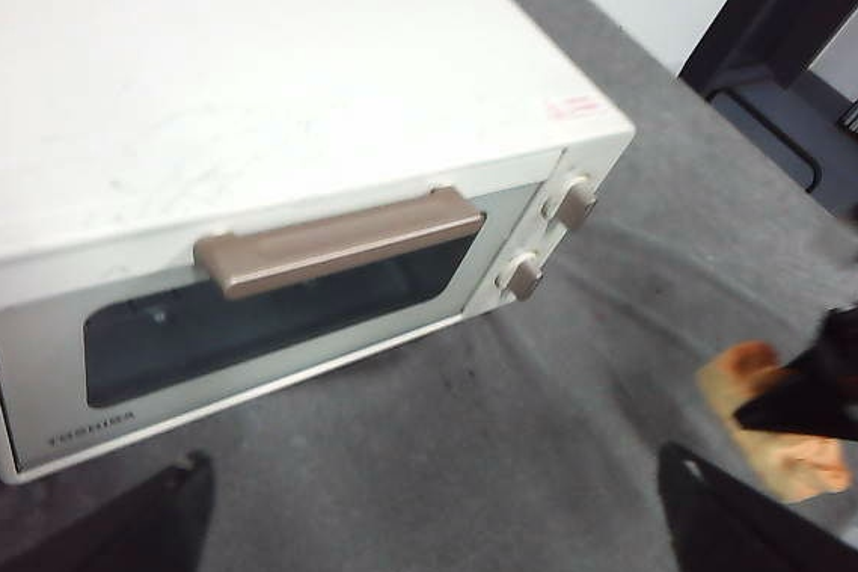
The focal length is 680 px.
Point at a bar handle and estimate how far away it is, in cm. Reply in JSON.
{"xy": [340, 239], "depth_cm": 29.3}
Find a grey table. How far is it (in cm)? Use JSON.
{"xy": [548, 468], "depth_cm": 49.5}
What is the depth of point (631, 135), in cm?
41.7
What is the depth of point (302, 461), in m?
0.432
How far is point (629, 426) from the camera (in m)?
0.546
